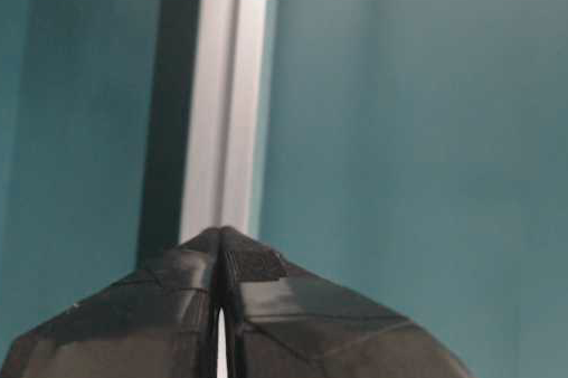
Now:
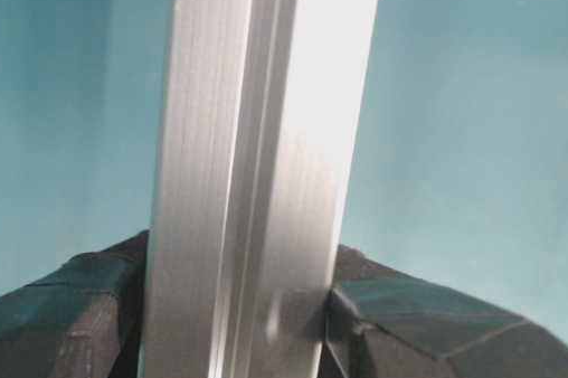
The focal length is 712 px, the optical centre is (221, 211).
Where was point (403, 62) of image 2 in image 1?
[345, 175]
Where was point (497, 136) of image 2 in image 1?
[437, 235]
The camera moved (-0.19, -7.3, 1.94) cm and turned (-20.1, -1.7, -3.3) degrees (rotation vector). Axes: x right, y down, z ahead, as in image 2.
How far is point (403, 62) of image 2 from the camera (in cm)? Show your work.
Same point in image 1: (345, 175)
Lens distortion: small
With the camera's turn undone = (345, 175) rotated by (20.1, 1.7, 3.3) degrees = (388, -83)
Disparity in y = -83 - 62 = -145 px
Pixels from centre = -83 - 211 = -294 px
Depth = (focal length * move down - pixels from centre * move ahead) / disparity = (712 * (-7.3) - (-294) * 1.94) / (-145) = (-5197.6 - (-570.36)) / (-145) = -4627.24 / (-145) = 31.9 cm
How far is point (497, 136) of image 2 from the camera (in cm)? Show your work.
Same point in image 1: (437, 235)
Lens distortion: small
With the camera's turn undone = (437, 235) rotated by (20.1, 1.7, 3.3) degrees = (477, -9)
Disparity in y = -9 - 136 = -145 px
Pixels from centre = -9 - 211 = -220 px
Depth = (focal length * move down - pixels from centre * move ahead) / disparity = (712 * (-7.3) - (-220) * 1.94) / (-145) = (-5197.6 - (-426.8)) / (-145) = -4770.8 / (-145) = 32.9 cm
